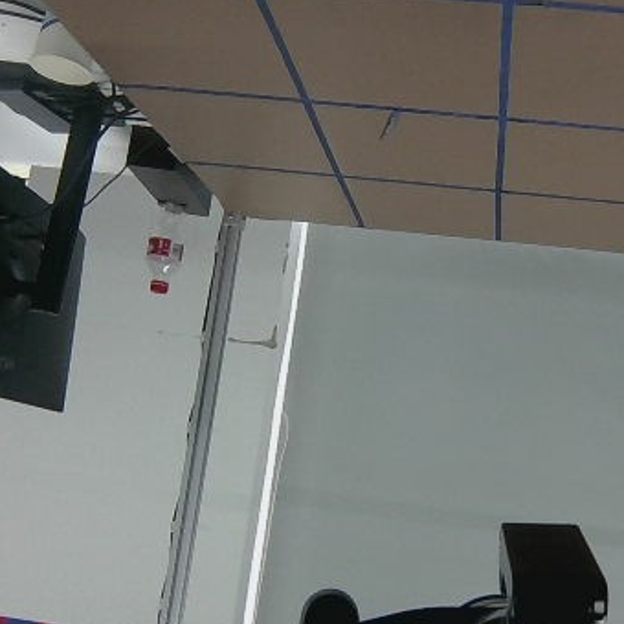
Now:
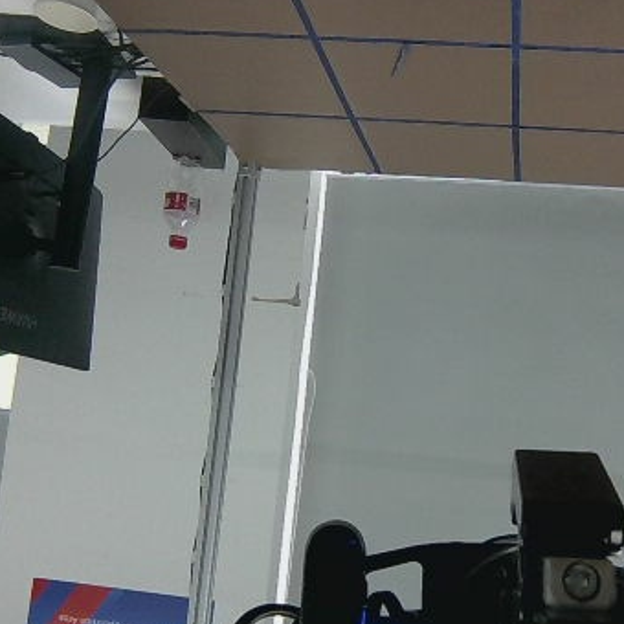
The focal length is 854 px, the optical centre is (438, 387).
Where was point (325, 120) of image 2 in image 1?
[312, 176]
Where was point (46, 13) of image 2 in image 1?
[41, 65]
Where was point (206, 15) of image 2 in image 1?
[201, 75]
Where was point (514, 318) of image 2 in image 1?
[490, 368]
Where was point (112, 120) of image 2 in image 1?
[100, 166]
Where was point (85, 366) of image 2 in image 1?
[58, 407]
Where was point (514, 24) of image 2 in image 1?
[502, 98]
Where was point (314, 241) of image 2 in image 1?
[294, 285]
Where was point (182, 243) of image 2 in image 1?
[163, 288]
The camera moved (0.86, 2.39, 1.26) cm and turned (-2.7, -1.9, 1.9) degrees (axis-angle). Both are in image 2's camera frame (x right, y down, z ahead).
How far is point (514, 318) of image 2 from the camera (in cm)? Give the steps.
Same point in image 1: (490, 368)
Lens distortion: small
Without the rotation = (490, 368) rotated by (2.7, 1.9, -1.9) degrees = (517, 325)
Shift in y = 325 - 318 = 7 px, too small to triangulate
Estimated depth ≈ 256.0 cm
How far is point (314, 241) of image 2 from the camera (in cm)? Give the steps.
Same point in image 1: (294, 285)
Lens distortion: small
Without the rotation = (294, 285) rotated by (2.7, 1.9, -1.9) degrees = (318, 249)
Shift in y = 249 - 241 = 8 px, too small to triangulate
Estimated depth ≈ 263.9 cm
